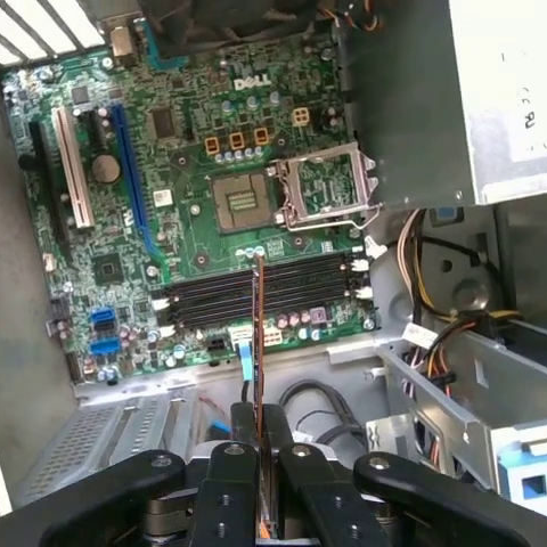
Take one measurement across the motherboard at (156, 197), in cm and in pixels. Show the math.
Physical size ~ 24.5 cm
Endpoints: (33, 221), (362, 158)
Size in pixels = sqrt((362 - 33)**2 + (221 - 158)**2) = 335 px
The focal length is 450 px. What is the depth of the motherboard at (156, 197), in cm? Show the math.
Distance from the camera = focal length * physical size / size in pixels = 450 * 24.5 / 335 = 32.9 cm
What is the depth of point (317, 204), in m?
0.339
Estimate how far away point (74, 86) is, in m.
0.328
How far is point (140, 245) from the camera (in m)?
0.343
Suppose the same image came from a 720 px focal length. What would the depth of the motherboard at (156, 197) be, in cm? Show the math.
Distance from the camera = focal length * physical size / size in pixels = 720 * 24.5 / 335 = 52.7 cm
